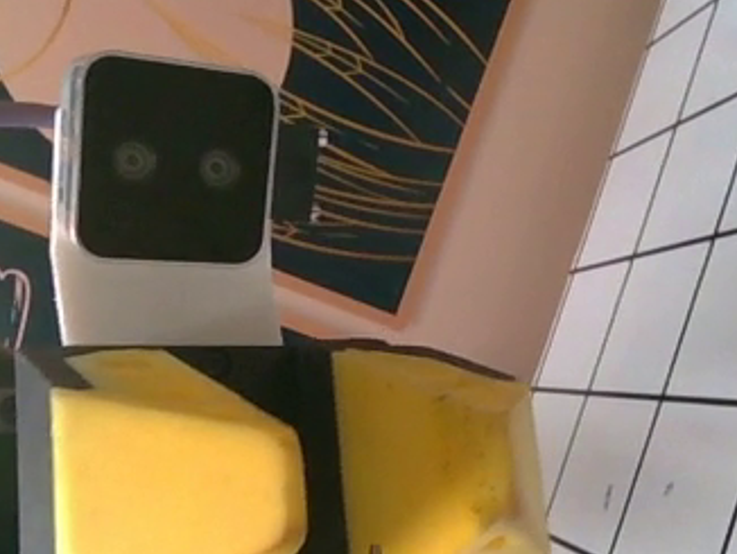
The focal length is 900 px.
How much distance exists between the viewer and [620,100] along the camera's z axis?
78.0cm

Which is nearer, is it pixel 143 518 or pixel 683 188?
pixel 143 518

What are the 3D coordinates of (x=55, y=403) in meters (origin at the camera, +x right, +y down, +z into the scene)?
(-0.043, 0.017, 0.120)

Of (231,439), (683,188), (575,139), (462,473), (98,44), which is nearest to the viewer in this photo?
(231,439)

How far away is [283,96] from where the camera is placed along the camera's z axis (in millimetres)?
774

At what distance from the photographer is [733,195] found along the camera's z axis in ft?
1.720

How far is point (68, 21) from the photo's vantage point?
2.465ft

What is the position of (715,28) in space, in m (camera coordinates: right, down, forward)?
(0.243, -0.173, 0.640)

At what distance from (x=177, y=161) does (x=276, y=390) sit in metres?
0.053

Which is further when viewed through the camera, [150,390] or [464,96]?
[464,96]

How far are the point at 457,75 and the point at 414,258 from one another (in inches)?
6.59

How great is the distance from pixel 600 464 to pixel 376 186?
0.332 metres

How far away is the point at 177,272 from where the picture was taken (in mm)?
192

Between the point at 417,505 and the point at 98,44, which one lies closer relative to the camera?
the point at 417,505

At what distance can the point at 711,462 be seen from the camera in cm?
43.9

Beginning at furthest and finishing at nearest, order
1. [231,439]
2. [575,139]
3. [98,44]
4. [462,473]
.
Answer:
[575,139]
[98,44]
[462,473]
[231,439]

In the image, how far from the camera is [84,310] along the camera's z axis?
0.184 m

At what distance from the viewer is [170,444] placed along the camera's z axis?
0.115 m

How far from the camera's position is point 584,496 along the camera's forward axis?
551mm

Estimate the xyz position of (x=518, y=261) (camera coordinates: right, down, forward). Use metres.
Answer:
(0.132, -0.013, 0.791)

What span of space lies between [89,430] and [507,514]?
0.195ft

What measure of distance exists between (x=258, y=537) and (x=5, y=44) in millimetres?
725
